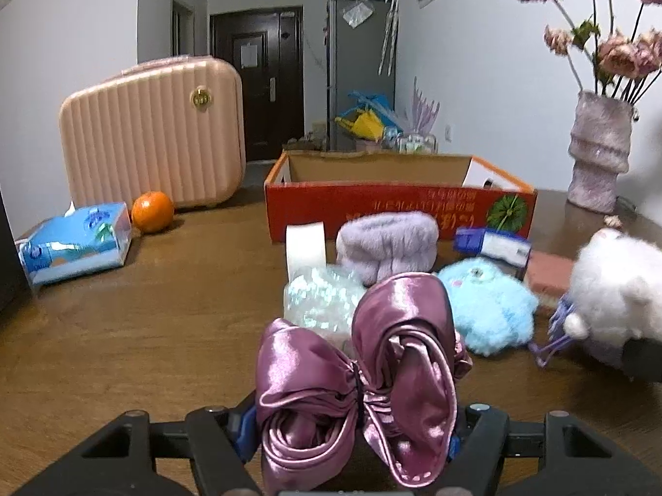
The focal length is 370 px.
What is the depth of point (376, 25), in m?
2.336
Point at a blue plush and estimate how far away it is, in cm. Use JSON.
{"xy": [490, 307], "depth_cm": 24.6}
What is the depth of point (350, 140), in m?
2.821
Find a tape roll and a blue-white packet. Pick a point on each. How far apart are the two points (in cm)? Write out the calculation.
Tape roll: pixel (305, 244), depth ≈ 28.0 cm
Blue-white packet: pixel (493, 244), depth ≈ 30.5 cm
Difference across the image ≈ 16.2 cm
Depth difference = 30.5 - 28.0 = 2.5 cm
Distance = √(difference across the image² + depth difference²) = √(16.2² + 2.5²) = 16.4 cm
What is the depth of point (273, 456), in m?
0.109
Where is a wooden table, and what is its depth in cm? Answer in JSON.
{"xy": [155, 341], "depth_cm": 26.0}
